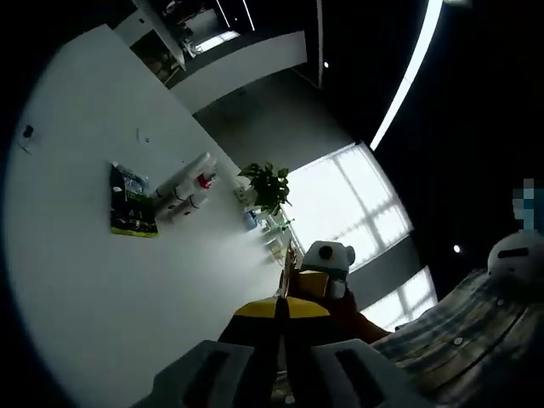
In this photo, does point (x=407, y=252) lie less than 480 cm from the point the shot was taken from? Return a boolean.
True
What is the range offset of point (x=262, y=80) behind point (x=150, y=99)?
247 cm
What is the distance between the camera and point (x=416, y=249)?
226 cm
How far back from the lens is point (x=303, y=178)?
265 cm
